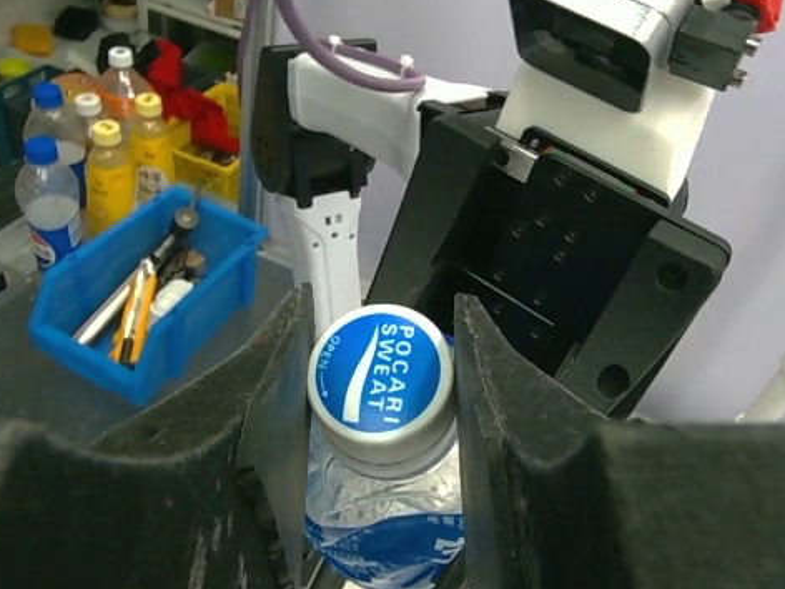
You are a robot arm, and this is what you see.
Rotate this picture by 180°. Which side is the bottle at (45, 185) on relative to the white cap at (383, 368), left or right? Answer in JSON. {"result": "right"}
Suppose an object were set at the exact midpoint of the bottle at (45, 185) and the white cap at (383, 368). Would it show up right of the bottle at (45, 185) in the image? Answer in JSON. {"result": "yes"}
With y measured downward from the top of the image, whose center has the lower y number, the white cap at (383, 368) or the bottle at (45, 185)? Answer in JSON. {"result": "the bottle"}
